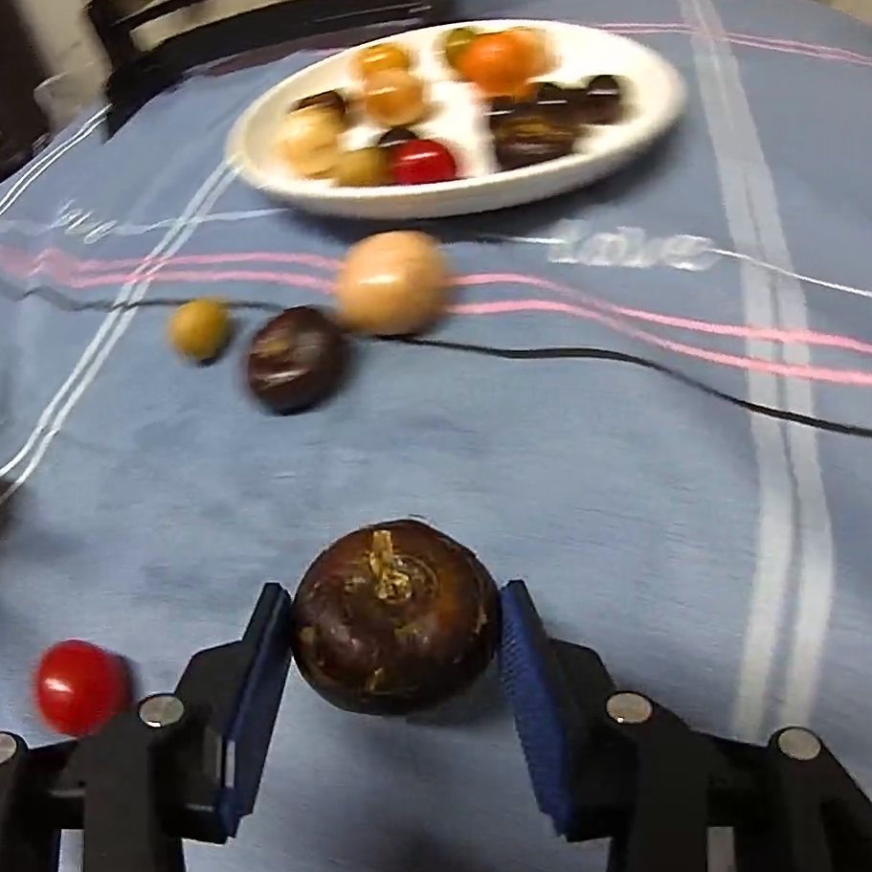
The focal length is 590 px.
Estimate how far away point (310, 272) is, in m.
0.262
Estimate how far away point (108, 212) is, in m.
0.364
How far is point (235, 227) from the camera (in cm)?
30.1
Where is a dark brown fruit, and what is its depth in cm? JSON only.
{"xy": [397, 616], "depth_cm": 10.5}
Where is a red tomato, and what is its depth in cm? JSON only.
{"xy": [81, 686], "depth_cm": 14.7}
